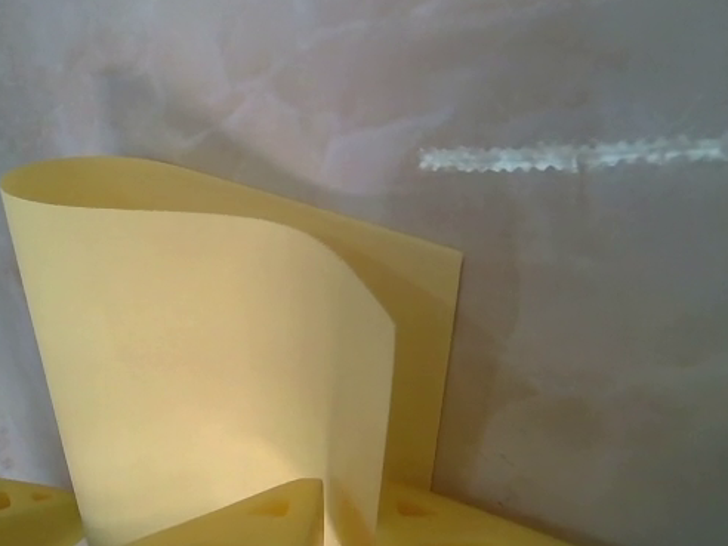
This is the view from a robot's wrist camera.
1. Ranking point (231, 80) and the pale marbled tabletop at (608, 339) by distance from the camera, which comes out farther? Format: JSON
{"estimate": "point (231, 80)"}
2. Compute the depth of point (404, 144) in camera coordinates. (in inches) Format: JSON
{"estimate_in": 2.9}
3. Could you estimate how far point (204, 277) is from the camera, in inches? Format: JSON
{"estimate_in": 3.8}
